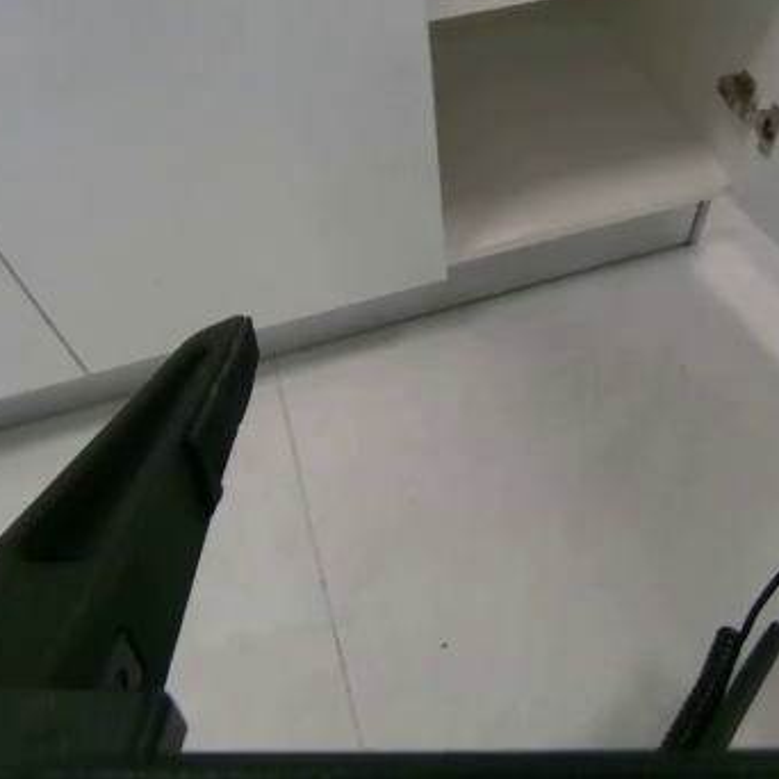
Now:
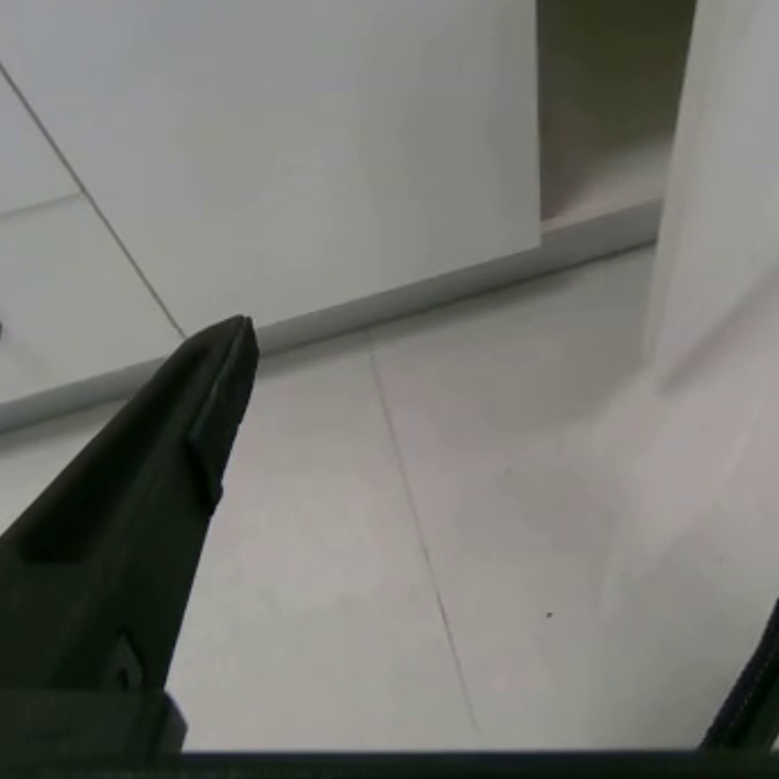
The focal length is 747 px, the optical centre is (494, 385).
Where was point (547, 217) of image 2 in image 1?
[453, 250]
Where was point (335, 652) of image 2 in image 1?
[226, 685]
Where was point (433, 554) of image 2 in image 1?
[331, 584]
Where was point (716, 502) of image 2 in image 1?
[612, 531]
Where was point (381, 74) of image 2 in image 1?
[277, 109]
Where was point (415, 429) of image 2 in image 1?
[319, 459]
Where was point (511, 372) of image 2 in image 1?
[417, 403]
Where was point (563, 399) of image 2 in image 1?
[468, 430]
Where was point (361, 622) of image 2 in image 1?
[253, 655]
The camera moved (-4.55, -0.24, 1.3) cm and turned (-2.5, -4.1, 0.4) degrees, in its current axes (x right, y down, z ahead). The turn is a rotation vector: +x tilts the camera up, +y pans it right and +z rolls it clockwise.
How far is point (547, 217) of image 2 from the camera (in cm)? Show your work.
Match in image 1: (453, 250)
Lens distortion: small
With the camera's turn undone = (453, 250) rotated by (2.5, 4.1, -0.4) degrees = (505, 216)
Shift in x = 505 - 547 = -42 px
Pixels from centre = 505 - 494 = 11 px
Depth = (focal length * move right - pixels from centre * move ahead) / shift = (747 * (-4.55) - 11 * 1.3) / (-42) = (-3398.85 - 14.3) / (-42) = -3413.15 / (-42) = 81.3 cm
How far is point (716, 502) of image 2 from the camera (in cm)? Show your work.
Match in image 1: (612, 531)
Lens distortion: small
With the camera's turn undone = (612, 531) rotated by (2.5, 4.1, -0.4) degrees = (667, 498)
Shift in x = 667 - 716 = -49 px
Pixels from centre = 667 - 494 = 173 px
Depth = (focal length * move right - pixels from centre * move ahead) / shift = (747 * (-4.55) - 173 * 1.3) / (-49) = (-3398.85 - 224.9) / (-49) = -3623.75 / (-49) = 74.0 cm
